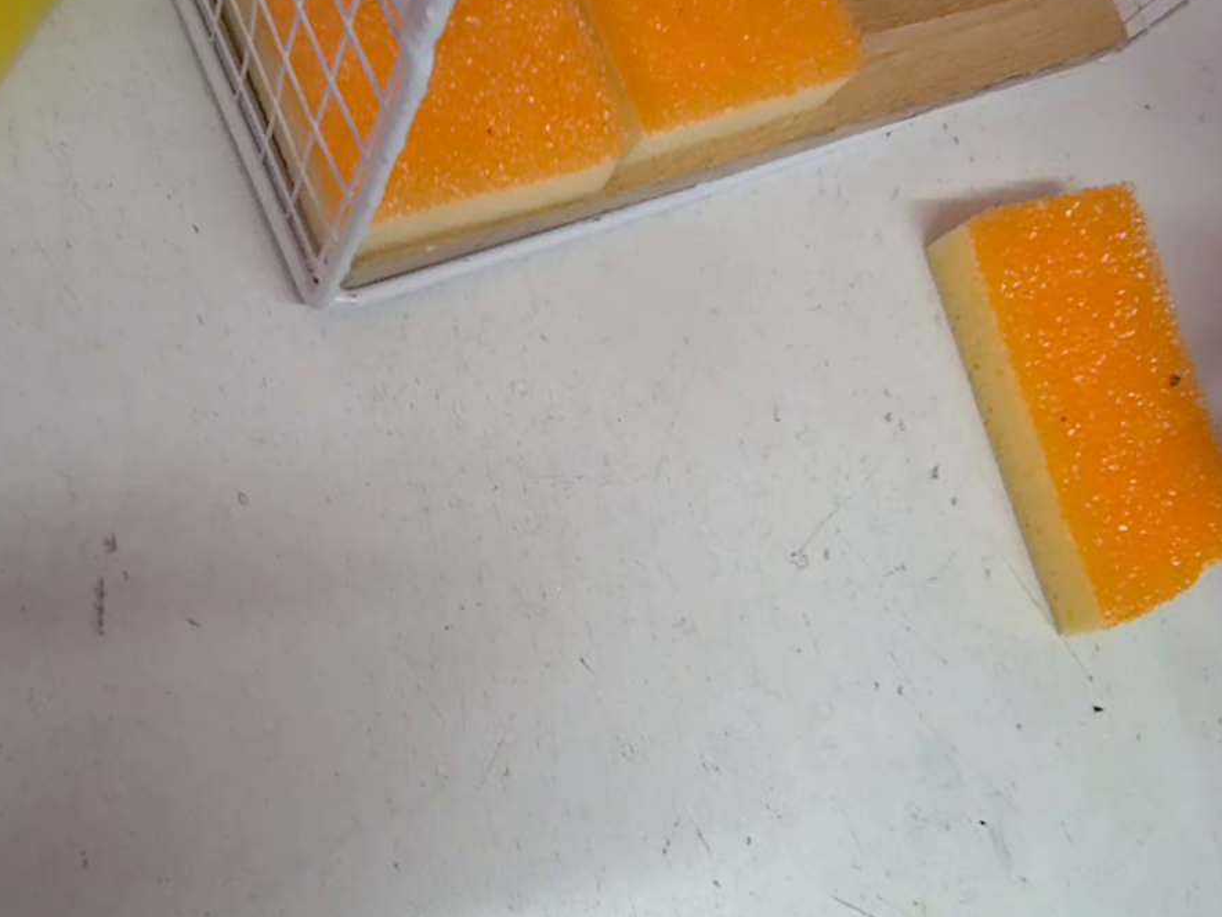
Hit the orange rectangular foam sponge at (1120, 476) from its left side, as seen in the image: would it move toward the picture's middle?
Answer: No
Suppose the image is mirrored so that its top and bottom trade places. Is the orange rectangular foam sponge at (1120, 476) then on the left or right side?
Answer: Right
